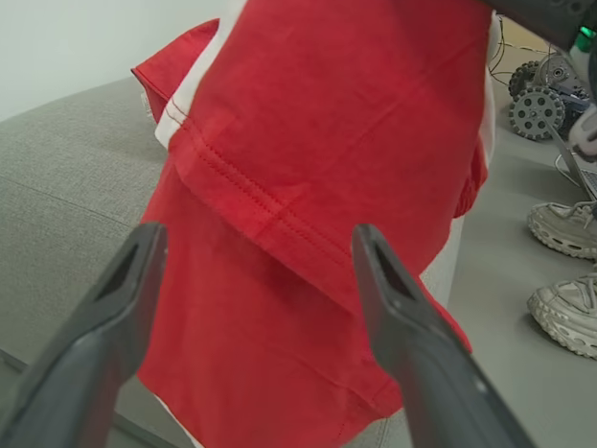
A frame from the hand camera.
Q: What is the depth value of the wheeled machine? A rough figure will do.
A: about 1.64 m
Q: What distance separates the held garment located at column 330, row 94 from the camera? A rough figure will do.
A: about 0.18 m
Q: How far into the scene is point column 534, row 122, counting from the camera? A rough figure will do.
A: about 1.65 m
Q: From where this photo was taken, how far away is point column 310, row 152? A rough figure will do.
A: about 0.19 m
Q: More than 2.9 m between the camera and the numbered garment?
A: not in view
